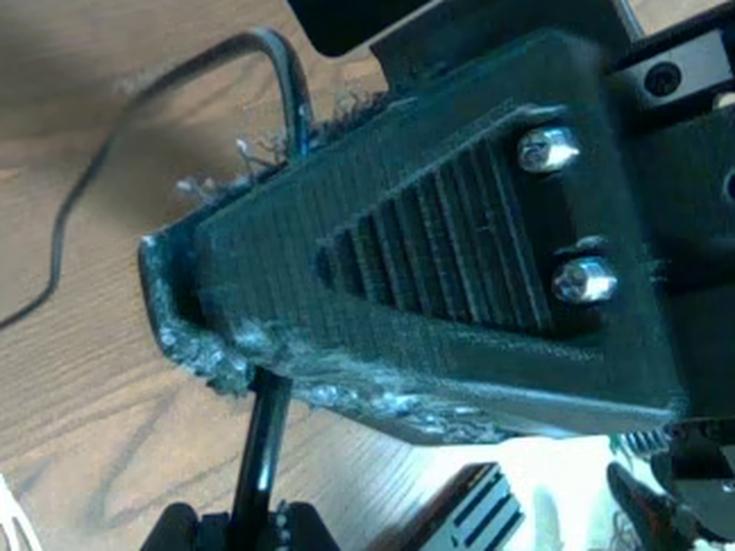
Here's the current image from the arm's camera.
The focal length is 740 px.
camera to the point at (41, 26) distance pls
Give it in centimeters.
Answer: about 51.4 cm
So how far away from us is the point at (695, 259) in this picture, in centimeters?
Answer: about 13.1 cm
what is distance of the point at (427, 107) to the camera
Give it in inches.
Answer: about 4.3 in
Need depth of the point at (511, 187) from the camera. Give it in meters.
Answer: about 0.118 m
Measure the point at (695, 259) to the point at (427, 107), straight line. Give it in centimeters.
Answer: about 5.4 cm
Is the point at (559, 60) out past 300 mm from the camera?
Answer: no
